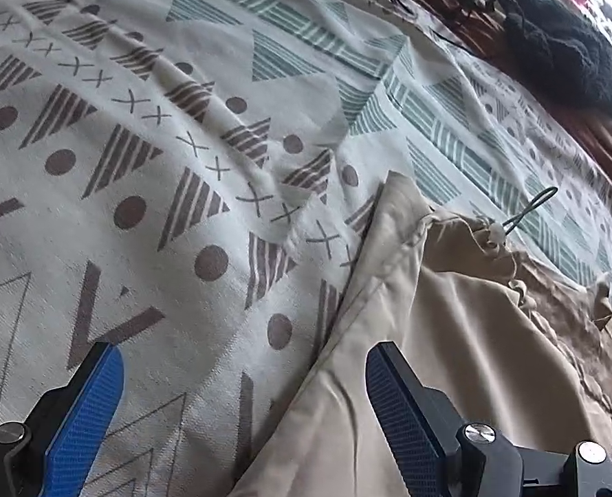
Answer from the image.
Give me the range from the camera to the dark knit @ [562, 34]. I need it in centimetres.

65.9

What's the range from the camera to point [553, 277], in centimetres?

33.4

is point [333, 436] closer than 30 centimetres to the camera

Yes.

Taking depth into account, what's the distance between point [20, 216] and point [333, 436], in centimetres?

15.7

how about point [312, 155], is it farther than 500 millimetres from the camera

No.

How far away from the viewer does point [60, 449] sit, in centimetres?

6.5

